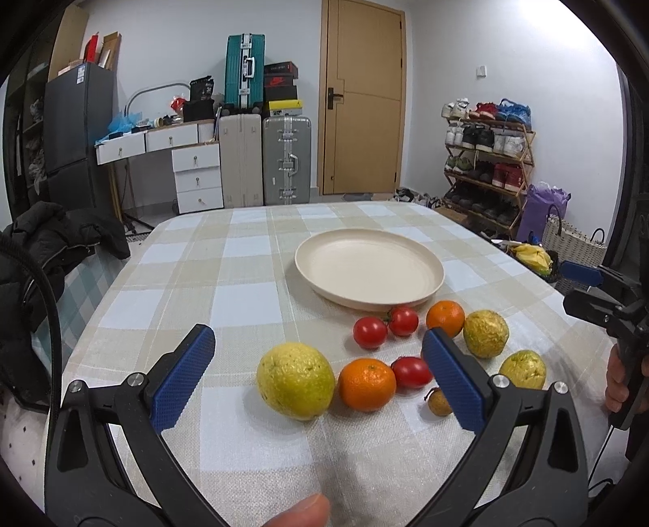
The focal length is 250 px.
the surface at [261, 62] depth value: 1.4 m
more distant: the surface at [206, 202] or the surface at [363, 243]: the surface at [206, 202]
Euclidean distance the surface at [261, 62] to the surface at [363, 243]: 1.7 m
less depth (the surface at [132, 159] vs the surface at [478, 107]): the surface at [478, 107]
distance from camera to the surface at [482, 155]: 1.4 m
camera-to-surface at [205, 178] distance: 1.6 m
